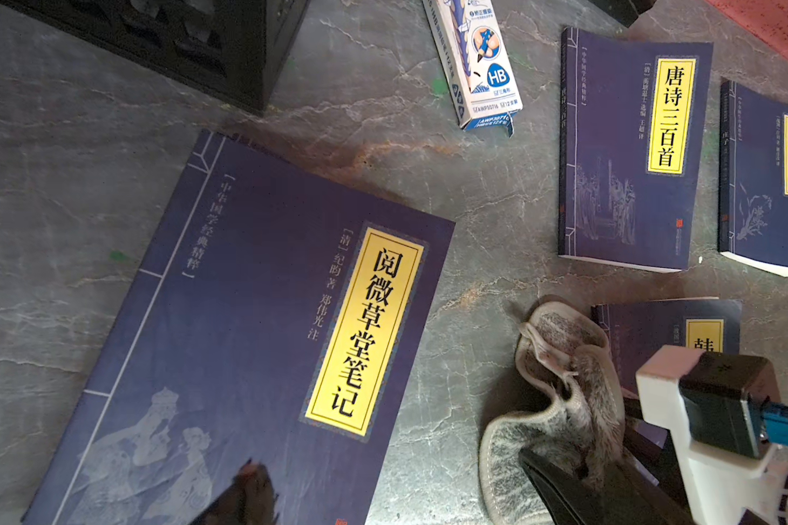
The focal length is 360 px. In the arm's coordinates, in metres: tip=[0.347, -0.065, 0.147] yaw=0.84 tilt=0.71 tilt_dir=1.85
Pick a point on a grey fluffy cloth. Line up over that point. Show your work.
Grey fluffy cloth: at (563, 361)
Spot straight below the gripper: (361, 407)
Gap right in the image ≈ 0.160 m
Gap up in the image ≈ 0.009 m
Image right, in the arm's axes = (cos(yaw), sin(yaw)) = (cos(0.84), sin(0.84)) = (0.667, 0.745)
Image up, in the arm's axes = (-sin(yaw), cos(yaw)) = (-0.745, 0.667)
Move = gap right × image right + gap up × image up = 0.160 × (0.667, 0.745) + 0.009 × (-0.745, 0.667) = (0.100, 0.125) m
Target = tip + move = (0.347, -0.065) + (0.100, 0.125) = (0.447, 0.060) m
Distance to move = √(0.100² + 0.125²) = 0.160 m
Lined up before the move (within 0.02 m)? 0.160 ≥ 0.02, so no
